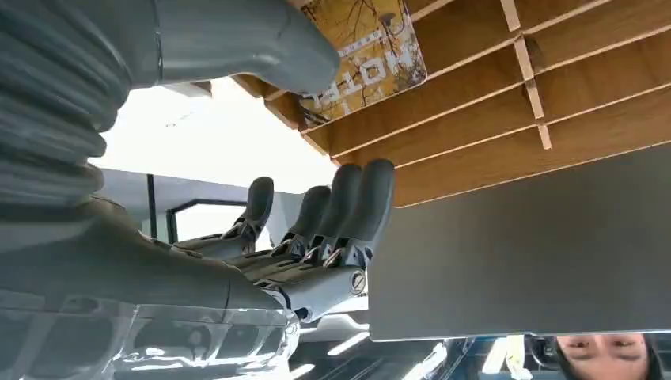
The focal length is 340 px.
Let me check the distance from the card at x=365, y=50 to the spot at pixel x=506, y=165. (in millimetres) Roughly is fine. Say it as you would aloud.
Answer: one hundred nine millimetres
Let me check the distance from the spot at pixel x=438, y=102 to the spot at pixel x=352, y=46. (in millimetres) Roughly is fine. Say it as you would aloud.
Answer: fifty-five millimetres
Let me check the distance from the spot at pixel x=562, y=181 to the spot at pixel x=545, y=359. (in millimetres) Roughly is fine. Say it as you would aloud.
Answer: two thousand ninety-four millimetres
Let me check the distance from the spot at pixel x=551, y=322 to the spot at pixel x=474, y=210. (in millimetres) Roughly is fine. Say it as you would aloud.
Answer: one hundred one millimetres
